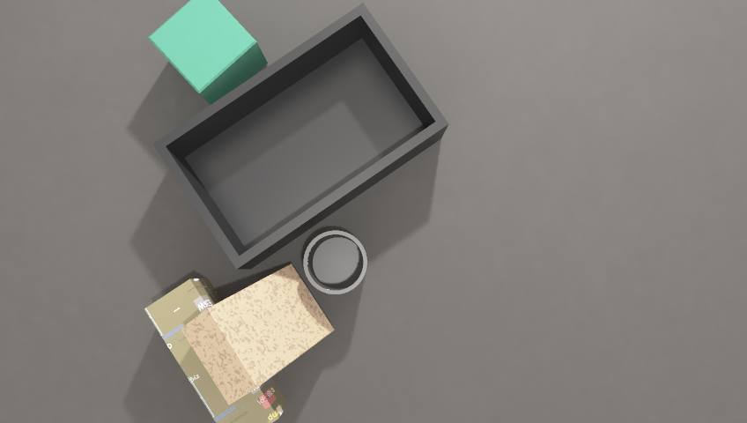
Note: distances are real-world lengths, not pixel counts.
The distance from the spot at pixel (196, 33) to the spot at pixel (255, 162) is 10.7 centimetres.
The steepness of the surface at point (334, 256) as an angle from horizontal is 0°.
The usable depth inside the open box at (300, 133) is 5.2 centimetres.
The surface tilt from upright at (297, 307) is 34°.
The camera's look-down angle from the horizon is 85°.
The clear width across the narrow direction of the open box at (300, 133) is 9.5 centimetres.
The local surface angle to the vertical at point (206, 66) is 90°.
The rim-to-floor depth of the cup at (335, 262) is 4.1 centimetres.
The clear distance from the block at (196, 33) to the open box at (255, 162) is 1.3 centimetres.
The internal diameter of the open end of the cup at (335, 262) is 4.1 centimetres.
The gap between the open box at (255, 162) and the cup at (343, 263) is 1.2 centimetres.
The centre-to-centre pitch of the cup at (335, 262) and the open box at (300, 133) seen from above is 9.5 centimetres.
